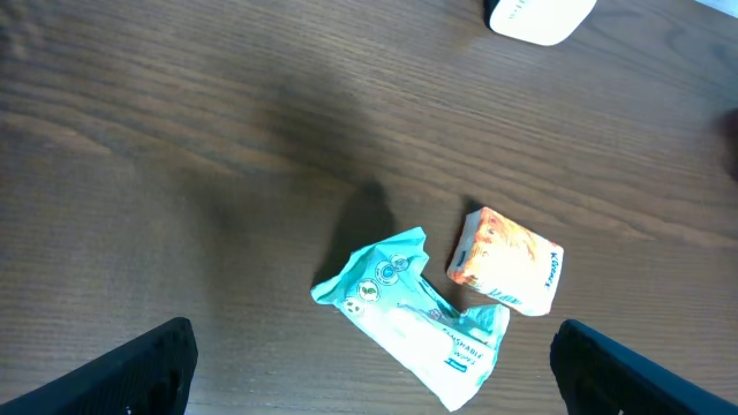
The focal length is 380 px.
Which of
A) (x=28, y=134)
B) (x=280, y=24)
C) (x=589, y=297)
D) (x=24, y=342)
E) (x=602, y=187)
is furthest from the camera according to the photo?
(x=602, y=187)

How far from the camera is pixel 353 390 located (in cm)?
23.2

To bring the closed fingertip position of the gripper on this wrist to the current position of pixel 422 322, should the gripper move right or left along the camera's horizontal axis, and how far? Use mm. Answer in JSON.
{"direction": "right", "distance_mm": 29}

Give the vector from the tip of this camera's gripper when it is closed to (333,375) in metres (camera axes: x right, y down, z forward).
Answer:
(-0.023, 0.069, 0.135)

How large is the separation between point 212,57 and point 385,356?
23.7cm

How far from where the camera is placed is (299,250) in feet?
0.802

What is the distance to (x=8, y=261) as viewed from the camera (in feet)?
0.642

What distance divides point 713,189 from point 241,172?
0.474 metres

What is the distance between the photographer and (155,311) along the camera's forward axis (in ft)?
0.689

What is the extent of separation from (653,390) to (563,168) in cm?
30.7

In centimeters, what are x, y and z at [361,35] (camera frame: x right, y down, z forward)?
(-0.9, -14.3, 30.7)

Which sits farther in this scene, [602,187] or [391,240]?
[602,187]

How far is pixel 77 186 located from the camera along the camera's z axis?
0.215 m

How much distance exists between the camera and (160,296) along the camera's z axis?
0.213 m

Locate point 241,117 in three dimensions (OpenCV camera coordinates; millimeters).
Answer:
(-90, -63, 257)

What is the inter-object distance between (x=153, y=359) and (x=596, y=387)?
96 mm

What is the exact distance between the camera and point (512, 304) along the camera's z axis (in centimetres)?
26.1

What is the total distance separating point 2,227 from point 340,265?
0.186m

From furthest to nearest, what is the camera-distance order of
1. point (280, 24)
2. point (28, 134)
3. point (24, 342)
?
1. point (280, 24)
2. point (28, 134)
3. point (24, 342)

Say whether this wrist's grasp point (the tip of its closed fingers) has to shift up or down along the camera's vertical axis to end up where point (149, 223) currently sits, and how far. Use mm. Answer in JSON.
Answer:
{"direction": "up", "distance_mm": 25}

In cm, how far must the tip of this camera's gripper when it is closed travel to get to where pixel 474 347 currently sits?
14.1

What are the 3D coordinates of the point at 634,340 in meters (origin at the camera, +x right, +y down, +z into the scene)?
(0.219, 0.111, 0.310)

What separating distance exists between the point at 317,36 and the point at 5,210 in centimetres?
22.7

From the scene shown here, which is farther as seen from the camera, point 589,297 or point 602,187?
point 602,187

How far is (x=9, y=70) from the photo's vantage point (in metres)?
0.220

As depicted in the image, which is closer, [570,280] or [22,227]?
[22,227]

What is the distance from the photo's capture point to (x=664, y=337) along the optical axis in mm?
321
